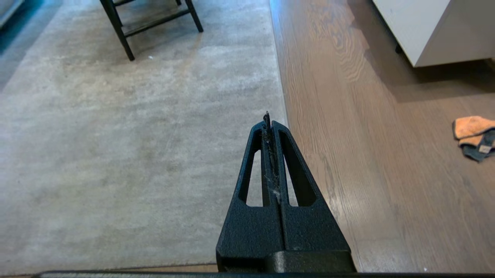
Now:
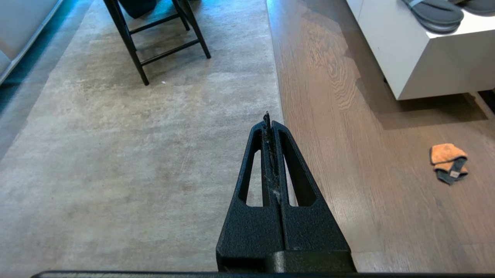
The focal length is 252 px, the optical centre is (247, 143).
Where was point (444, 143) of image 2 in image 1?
[469, 116]
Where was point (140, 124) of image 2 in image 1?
[123, 101]
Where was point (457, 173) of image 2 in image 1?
[488, 147]
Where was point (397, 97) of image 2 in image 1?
[414, 64]
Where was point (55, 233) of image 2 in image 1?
[18, 221]
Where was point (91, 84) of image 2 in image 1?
[71, 61]
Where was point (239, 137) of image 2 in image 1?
[232, 113]
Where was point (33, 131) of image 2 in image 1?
[4, 110]
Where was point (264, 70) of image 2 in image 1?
[262, 42]
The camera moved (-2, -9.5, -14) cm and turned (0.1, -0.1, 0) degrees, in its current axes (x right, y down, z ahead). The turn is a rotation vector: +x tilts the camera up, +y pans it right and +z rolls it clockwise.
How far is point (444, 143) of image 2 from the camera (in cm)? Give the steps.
In image 1: (469, 116)
Lens distortion: small
Without the rotation = (469, 116) rotated by (-0.1, 0.1, 0) degrees = (470, 116)
Disparity in y = 116 - 143 = -27 px
Pixels from centre = 116 - 143 = -27 px
Depth = (focal length * move down - pixels from centre * move ahead) / disparity = (252 * (-9.5) - (-27) * (-14)) / (-27) = (-2394 - 378) / (-27) = -2772 / (-27) = 102.7 cm
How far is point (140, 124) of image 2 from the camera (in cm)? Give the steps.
In image 1: (123, 101)
Lens distortion: small
Without the rotation = (123, 101) rotated by (-0.1, 0.1, 0) degrees = (124, 101)
Disparity in y = 101 - 124 = -23 px
Pixels from centre = 101 - 143 = -42 px
Depth = (focal length * move down - pixels from centre * move ahead) / disparity = (252 * (-9.5) - (-42) * (-14)) / (-23) = (-2394 - 588) / (-23) = -2982 / (-23) = 129.7 cm
